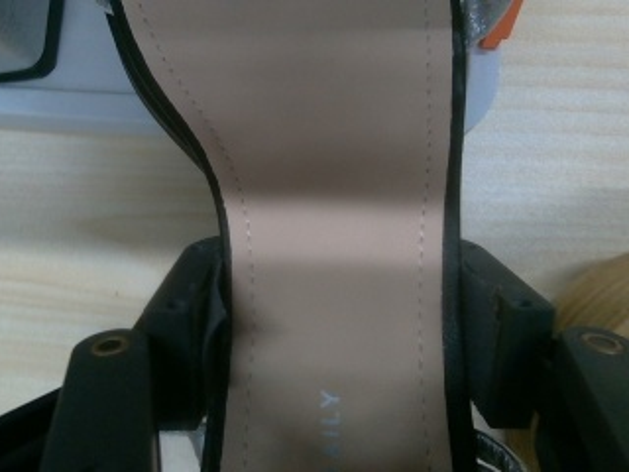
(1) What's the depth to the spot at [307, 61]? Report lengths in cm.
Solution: about 7.6 cm
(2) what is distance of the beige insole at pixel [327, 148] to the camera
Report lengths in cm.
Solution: about 7.7 cm
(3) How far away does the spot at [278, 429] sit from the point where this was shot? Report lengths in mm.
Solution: about 75 mm
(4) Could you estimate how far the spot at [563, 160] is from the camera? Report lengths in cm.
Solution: about 14.5 cm
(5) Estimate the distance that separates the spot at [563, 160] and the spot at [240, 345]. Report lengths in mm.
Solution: about 125 mm
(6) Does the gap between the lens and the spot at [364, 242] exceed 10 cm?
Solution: no
